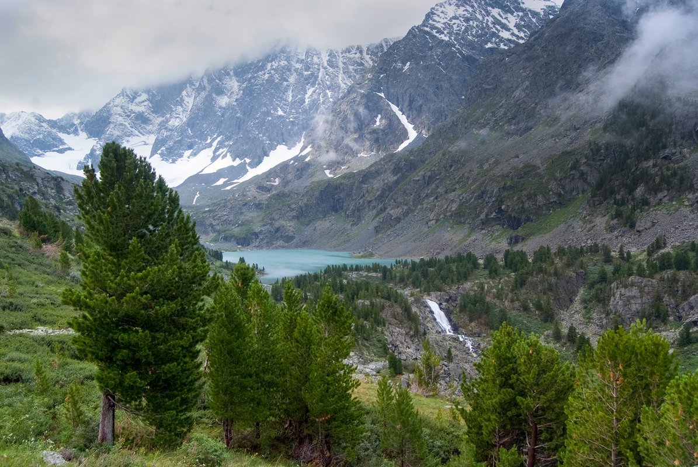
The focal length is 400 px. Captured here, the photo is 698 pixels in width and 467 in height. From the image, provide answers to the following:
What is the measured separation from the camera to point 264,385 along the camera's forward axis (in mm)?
20797

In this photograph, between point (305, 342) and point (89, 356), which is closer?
point (89, 356)

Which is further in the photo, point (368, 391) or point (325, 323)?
point (368, 391)

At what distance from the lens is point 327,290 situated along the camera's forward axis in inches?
893

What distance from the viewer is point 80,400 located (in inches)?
667

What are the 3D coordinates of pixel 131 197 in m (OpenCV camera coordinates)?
(-9.15, -1.51, 17.05)

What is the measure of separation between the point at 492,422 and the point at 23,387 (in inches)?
861

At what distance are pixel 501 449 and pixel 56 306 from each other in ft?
107

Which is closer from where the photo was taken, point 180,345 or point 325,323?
point 180,345

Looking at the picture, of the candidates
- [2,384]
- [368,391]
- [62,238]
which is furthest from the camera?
[62,238]

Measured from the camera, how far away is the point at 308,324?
22016mm

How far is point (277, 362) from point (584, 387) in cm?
1465

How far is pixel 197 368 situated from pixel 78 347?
13.9 feet

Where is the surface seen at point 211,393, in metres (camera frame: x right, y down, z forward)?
(-6.54, 7.58, 19.20)

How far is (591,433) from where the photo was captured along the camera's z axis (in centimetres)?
1614

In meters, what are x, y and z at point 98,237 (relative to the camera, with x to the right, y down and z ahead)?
(-9.55, 0.17, 15.44)

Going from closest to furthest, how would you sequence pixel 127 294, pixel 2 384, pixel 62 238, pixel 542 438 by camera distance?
pixel 127 294, pixel 2 384, pixel 542 438, pixel 62 238

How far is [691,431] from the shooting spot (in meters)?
11.6

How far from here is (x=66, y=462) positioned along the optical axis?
10.8m

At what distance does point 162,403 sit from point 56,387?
274 inches

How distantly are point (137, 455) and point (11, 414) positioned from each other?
5532mm

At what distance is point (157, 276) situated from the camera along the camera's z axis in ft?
47.2

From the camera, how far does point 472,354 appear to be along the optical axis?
79.4 metres
